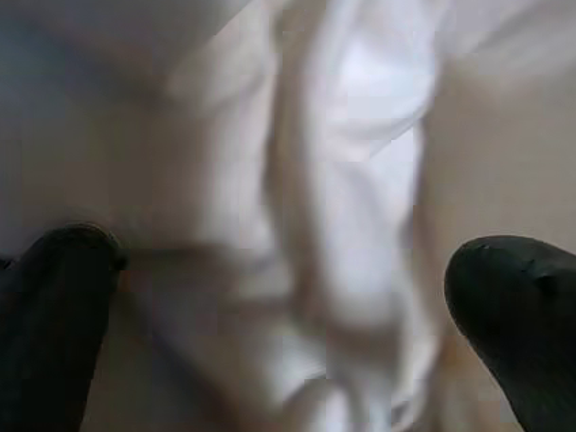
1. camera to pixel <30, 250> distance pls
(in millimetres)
Roughly 78 millimetres.
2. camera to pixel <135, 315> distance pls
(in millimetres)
Roughly 104 millimetres.
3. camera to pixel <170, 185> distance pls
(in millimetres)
Roughly 94 millimetres.
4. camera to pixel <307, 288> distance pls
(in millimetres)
Roughly 113 millimetres.
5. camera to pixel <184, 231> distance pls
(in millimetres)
Roughly 98 millimetres.
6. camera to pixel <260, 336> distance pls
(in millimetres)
Roughly 111 millimetres.
